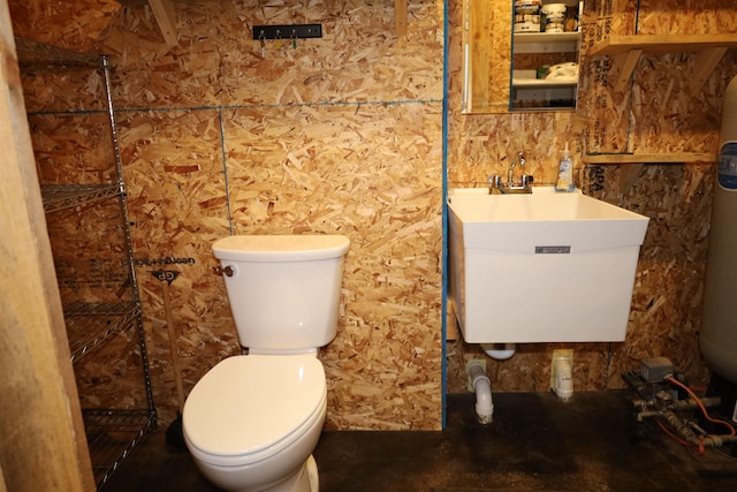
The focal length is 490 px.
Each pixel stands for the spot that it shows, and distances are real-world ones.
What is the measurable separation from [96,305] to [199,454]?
105 cm

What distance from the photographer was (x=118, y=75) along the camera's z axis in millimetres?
1855

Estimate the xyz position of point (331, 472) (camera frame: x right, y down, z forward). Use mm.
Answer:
(-141, 857, 1859)

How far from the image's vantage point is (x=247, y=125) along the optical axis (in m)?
1.86

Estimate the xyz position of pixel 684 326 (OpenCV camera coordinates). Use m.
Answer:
(1.44, 0.37, 2.25)

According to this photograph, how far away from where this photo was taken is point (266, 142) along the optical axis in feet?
6.14

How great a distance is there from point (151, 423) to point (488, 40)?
216cm

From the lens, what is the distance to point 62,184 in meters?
1.94

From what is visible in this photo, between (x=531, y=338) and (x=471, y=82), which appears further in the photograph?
(x=471, y=82)

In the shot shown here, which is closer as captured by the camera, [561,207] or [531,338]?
[531,338]

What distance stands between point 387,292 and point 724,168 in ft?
4.44

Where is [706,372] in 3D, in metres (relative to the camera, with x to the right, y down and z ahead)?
(1.57, 0.59, 2.29)

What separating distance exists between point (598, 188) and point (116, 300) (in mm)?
2094

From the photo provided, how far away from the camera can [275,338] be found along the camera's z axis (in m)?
1.78

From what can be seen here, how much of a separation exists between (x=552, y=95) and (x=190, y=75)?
1.45 metres

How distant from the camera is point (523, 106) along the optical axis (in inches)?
81.7

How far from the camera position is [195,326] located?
2043 millimetres

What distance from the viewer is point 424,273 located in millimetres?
1946

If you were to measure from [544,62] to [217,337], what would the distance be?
178 cm

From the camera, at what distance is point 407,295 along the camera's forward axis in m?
1.97

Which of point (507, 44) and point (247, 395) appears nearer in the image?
point (247, 395)
